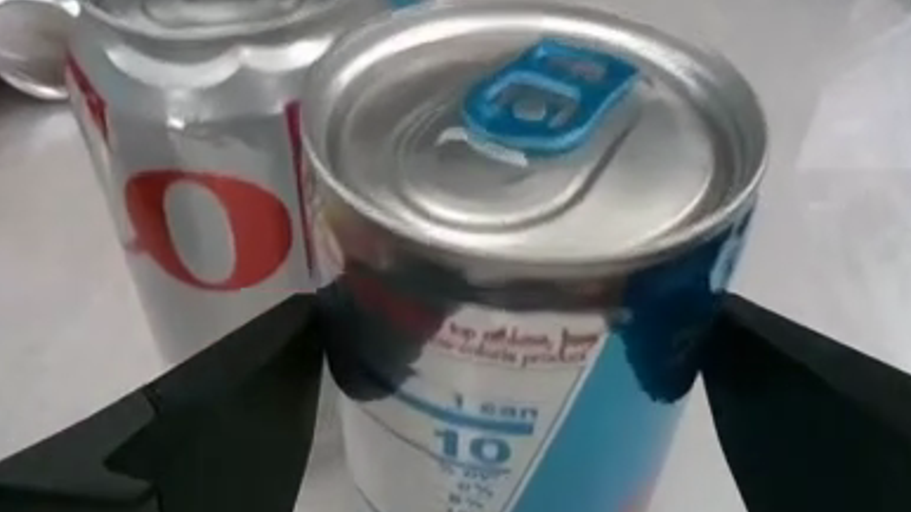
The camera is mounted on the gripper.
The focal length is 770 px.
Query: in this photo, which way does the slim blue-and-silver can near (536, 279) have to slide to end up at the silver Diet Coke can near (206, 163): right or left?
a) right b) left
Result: b
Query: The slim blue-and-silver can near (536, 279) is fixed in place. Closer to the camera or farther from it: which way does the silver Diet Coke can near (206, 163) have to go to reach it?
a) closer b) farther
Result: a
